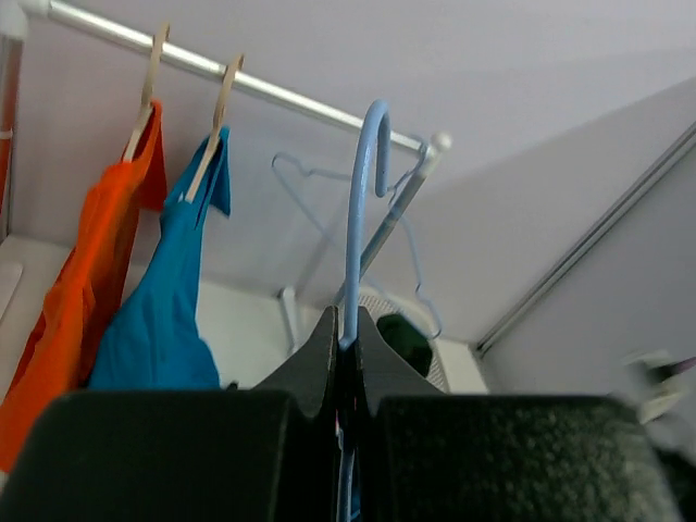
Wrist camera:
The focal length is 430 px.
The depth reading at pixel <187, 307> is 72.5 cm.
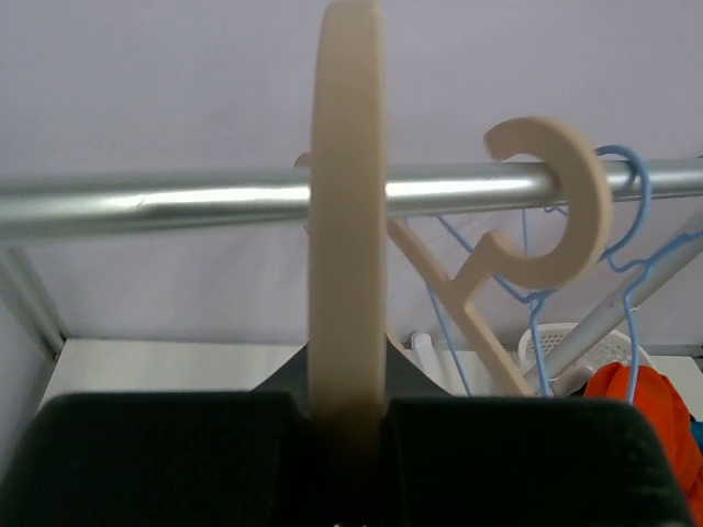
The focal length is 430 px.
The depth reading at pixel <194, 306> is 60.1 cm.
